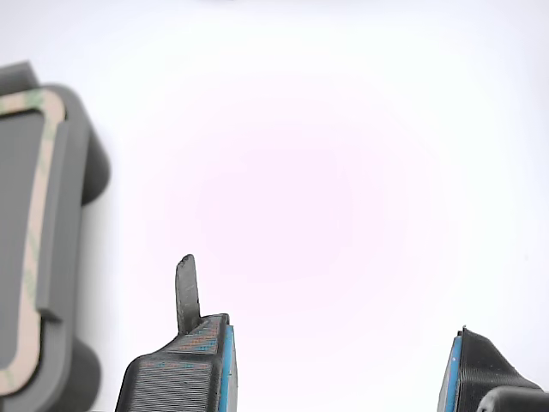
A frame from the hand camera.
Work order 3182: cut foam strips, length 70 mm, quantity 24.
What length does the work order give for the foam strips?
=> 70 mm
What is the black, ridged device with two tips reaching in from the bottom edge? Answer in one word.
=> Gripper
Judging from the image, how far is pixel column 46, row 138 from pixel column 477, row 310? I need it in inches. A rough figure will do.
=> The actual distance between pixel column 46, row 138 and pixel column 477, row 310 is close to 9 in.
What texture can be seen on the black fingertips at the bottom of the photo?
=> They are covered in fine parallel ridges.
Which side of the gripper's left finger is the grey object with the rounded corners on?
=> The grey object is to the left of the gripper's left finger.
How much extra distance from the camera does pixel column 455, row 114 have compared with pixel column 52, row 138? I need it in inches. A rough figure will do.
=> The distance from the camera to pixel column 455, row 114 exceeds that to pixel column 52, row 138 by 3 in.
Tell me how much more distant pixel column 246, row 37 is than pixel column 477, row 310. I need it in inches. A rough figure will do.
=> Relative to pixel column 477, row 310, pixel column 246, row 37 is further back by 3 in.
